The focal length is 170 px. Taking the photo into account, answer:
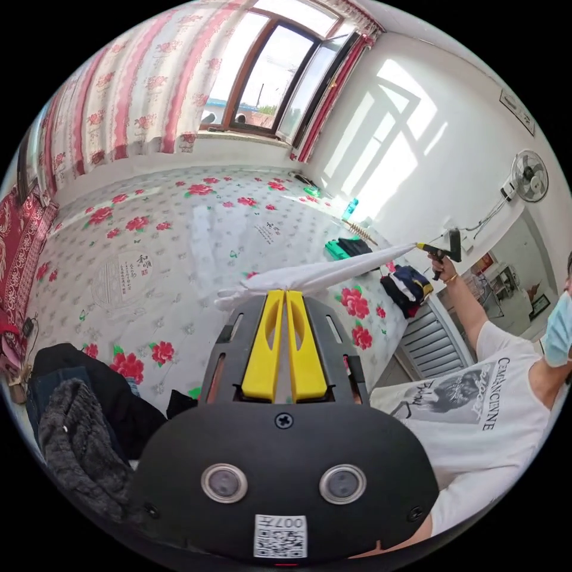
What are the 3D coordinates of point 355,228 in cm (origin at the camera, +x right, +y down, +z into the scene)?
(50.8, -47.8, 116.6)

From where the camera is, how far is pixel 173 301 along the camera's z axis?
1.495 ft

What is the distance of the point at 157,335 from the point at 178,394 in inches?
7.22

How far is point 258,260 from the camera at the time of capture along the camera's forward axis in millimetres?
681

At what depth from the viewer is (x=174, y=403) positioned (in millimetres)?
288

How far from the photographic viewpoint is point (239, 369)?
0.067 meters

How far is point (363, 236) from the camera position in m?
1.165

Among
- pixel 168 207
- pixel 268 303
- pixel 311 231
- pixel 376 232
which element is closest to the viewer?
pixel 268 303

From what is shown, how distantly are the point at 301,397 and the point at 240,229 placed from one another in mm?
804

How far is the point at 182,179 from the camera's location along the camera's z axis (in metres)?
0.858

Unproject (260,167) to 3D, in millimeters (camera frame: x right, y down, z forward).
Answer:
(-262, -1128, 1268)

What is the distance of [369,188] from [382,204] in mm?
180

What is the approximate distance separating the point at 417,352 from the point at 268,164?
2282 millimetres

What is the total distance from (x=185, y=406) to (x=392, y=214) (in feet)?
5.358

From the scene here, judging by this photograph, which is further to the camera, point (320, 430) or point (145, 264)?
point (145, 264)

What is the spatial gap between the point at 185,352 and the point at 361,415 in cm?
48.3

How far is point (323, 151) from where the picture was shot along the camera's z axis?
1.281 m

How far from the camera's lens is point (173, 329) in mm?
412

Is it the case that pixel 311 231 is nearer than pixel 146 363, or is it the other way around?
pixel 146 363

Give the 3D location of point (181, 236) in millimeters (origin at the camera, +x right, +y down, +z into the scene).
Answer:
(-458, -231, 605)

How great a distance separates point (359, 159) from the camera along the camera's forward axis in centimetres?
109.7

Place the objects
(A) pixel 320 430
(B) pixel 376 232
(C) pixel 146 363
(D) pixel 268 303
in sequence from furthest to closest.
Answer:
(B) pixel 376 232
(C) pixel 146 363
(D) pixel 268 303
(A) pixel 320 430

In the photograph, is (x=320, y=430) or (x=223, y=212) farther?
(x=223, y=212)
